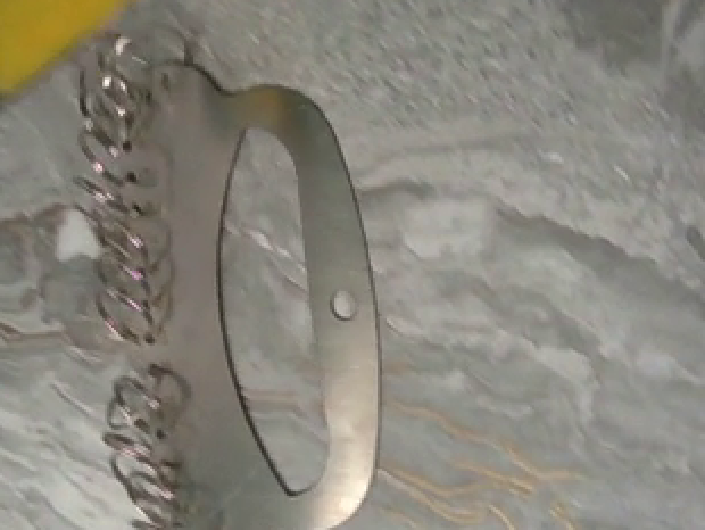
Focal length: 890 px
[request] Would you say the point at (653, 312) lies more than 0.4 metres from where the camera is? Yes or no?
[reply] No
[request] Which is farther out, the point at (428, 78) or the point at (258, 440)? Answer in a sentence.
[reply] The point at (258, 440) is further away.
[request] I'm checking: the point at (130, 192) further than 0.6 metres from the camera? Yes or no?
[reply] No
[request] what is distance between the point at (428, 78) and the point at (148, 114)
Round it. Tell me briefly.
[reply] About 0.09 metres apart.
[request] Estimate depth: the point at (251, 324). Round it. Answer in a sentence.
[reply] The point at (251, 324) sits about 0.25 metres away.
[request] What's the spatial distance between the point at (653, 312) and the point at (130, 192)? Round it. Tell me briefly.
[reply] Roughly 0.16 metres in a straight line.
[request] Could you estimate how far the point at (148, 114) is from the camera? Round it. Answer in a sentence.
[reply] The camera is 0.27 metres from the point at (148, 114).
